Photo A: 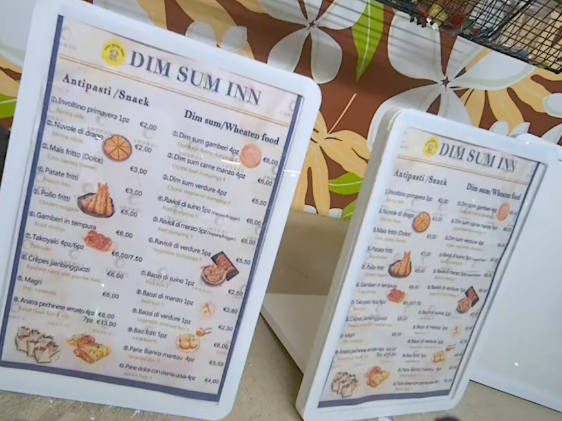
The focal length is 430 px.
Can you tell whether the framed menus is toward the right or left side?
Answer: left
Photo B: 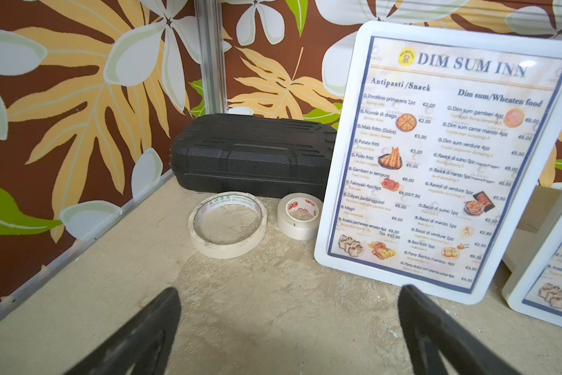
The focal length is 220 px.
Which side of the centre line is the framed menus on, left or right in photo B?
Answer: right
